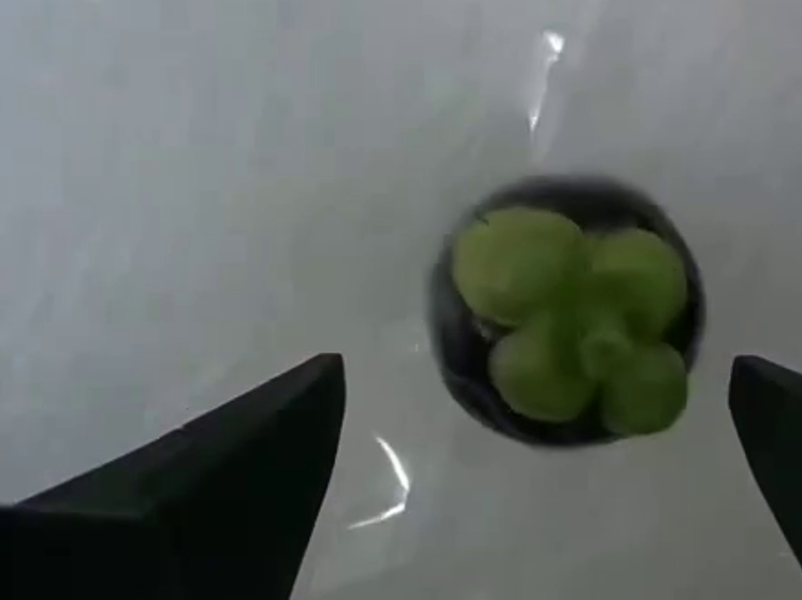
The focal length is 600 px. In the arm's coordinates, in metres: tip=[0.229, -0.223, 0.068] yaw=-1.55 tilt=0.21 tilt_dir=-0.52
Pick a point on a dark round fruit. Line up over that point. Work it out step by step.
Dark round fruit: pixel (564, 330)
Going straight down, the gripper lands at: (521, 344)
Offset right in the image ~ 0.010 m
Offset up in the image ~ 0.004 m
Image right, in the arm's axes = (cos(yaw), sin(yaw)) = (cos(-1.55), sin(-1.55)) = (0.021, -1.000)
Image up, in the arm's axes = (-sin(yaw), cos(yaw)) = (1.000, 0.021)
Move = offset right * image right + offset up * image up = 0.010 * (0.021, -1.000) + 0.004 * (1.000, 0.021) = (0.004, -0.010) m
Goal = tip + move = (0.229, -0.223) + (0.004, -0.010) = (0.233, -0.233) m
Distance to move = sqrt(0.004**2 + (-0.010)**2) = 0.011 m
Already lined up (within 0.02 m)? 0.011 < 0.02, so yes
